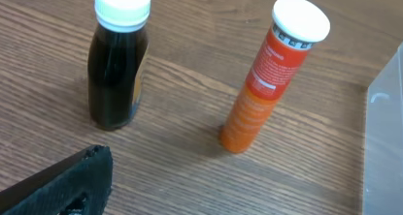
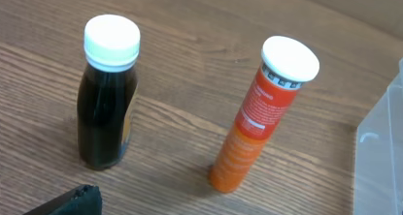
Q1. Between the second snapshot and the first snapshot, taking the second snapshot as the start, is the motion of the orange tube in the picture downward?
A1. no

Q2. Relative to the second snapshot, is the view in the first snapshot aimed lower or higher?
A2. lower

